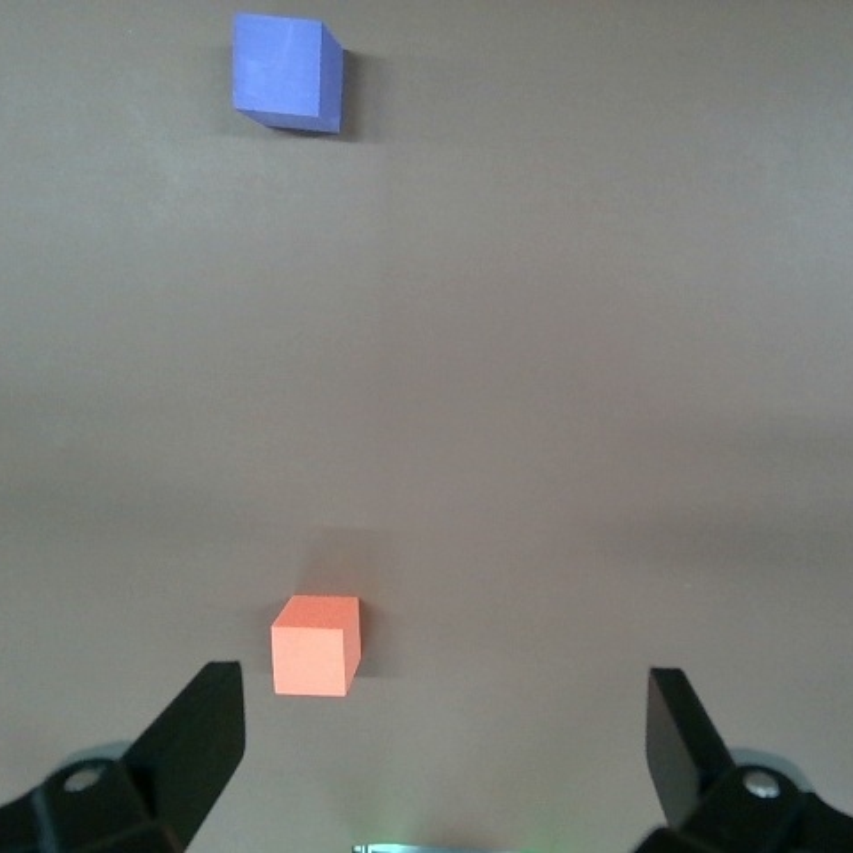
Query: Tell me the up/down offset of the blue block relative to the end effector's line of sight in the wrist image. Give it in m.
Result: Up by 0.273 m
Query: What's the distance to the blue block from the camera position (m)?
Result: Roughly 0.458 m
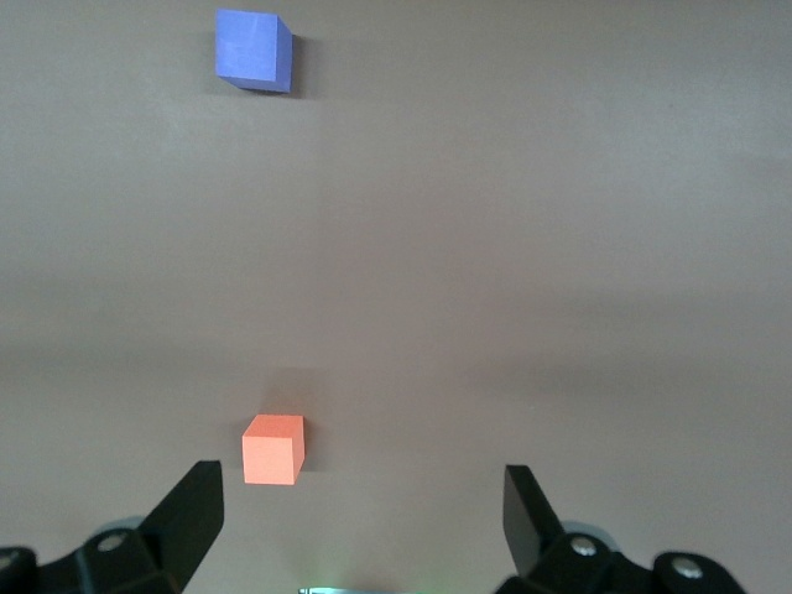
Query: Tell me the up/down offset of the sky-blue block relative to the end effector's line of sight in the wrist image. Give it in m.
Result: Up by 0.273 m
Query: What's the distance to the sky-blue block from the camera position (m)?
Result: Roughly 0.458 m
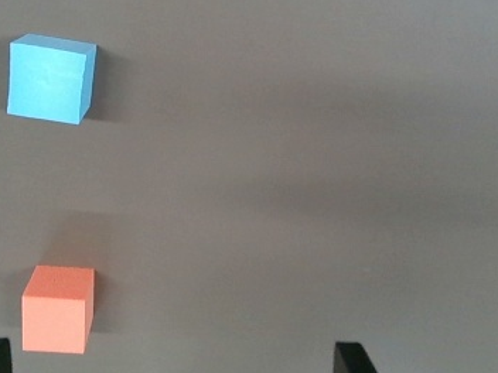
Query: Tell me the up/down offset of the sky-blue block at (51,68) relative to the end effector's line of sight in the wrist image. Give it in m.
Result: Up by 0.097 m
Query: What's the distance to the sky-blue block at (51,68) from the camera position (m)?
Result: Roughly 0.447 m
